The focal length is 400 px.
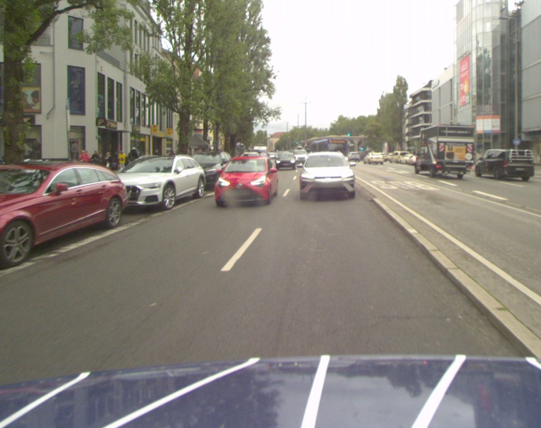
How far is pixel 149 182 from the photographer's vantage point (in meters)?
11.4

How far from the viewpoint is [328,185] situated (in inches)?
503

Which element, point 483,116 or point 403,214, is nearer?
point 403,214

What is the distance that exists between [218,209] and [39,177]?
5.34m

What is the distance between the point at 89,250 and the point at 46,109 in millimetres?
26301

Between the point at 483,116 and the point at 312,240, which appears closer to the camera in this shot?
the point at 312,240

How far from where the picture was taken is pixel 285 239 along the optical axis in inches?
311

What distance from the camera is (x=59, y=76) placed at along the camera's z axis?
2938 cm

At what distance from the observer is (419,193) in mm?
14372

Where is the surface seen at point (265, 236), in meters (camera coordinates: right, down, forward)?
(-0.04, 0.41, 8.34)

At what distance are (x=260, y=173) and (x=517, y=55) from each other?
109 feet

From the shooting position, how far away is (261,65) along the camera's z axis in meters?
60.3

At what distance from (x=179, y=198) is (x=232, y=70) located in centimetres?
2095

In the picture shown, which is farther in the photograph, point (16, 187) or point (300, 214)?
point (300, 214)

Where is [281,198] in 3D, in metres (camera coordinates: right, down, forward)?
(0.49, -0.62, 14.72)

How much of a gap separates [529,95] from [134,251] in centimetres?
5235

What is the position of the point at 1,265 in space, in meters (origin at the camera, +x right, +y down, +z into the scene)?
(-3.61, 0.64, 6.27)

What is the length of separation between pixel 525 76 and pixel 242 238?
52082mm

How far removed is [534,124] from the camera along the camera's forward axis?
4359cm

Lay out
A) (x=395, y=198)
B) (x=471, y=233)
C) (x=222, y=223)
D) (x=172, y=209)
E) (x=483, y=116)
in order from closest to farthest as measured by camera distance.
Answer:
1. (x=471, y=233)
2. (x=222, y=223)
3. (x=172, y=209)
4. (x=395, y=198)
5. (x=483, y=116)

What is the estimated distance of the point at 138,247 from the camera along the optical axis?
7.99 m

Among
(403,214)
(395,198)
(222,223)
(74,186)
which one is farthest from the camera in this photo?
(395,198)

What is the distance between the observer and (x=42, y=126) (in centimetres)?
2995
